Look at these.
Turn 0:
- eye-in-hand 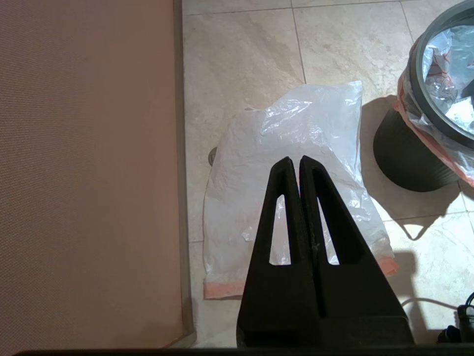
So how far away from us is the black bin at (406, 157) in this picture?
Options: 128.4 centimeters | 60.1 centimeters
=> 60.1 centimeters
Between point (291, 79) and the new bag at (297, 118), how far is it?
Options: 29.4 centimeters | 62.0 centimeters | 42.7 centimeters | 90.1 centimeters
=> 29.4 centimeters
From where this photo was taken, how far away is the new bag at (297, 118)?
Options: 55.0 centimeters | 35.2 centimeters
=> 55.0 centimeters
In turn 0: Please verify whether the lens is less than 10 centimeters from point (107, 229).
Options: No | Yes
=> No
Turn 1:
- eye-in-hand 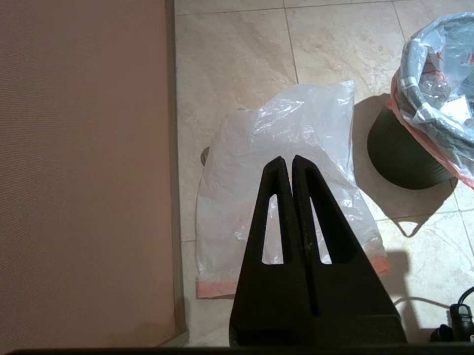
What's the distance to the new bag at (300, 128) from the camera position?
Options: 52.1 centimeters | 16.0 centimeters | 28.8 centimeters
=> 52.1 centimeters
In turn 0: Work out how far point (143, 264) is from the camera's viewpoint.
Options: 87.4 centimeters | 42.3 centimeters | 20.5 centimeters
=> 42.3 centimeters
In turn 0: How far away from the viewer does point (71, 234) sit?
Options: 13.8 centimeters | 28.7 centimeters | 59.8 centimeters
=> 28.7 centimeters
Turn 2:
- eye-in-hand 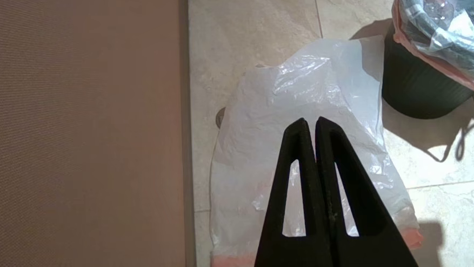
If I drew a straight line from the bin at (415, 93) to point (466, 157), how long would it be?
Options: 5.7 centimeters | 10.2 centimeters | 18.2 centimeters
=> 18.2 centimeters
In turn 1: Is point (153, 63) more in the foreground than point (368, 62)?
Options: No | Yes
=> Yes
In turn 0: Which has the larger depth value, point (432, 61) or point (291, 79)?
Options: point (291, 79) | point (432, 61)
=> point (291, 79)
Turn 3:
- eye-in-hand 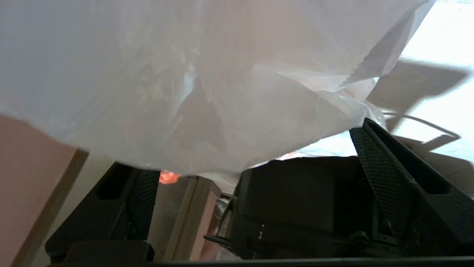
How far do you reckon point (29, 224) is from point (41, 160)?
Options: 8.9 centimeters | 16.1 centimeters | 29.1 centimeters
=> 8.9 centimeters
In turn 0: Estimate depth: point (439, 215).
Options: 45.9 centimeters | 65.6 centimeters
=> 65.6 centimeters
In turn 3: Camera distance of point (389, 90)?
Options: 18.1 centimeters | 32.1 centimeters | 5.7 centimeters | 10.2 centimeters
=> 32.1 centimeters
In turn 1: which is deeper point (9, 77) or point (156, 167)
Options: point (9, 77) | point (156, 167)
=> point (156, 167)
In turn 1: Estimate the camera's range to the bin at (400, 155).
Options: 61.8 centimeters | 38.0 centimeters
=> 61.8 centimeters
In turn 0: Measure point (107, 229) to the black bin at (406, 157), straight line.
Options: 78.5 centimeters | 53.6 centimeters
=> 53.6 centimeters
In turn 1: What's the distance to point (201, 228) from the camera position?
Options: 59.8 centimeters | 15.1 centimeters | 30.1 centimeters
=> 59.8 centimeters
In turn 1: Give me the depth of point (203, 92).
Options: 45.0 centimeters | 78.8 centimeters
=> 78.8 centimeters
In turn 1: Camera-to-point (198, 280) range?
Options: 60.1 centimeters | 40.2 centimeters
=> 60.1 centimeters
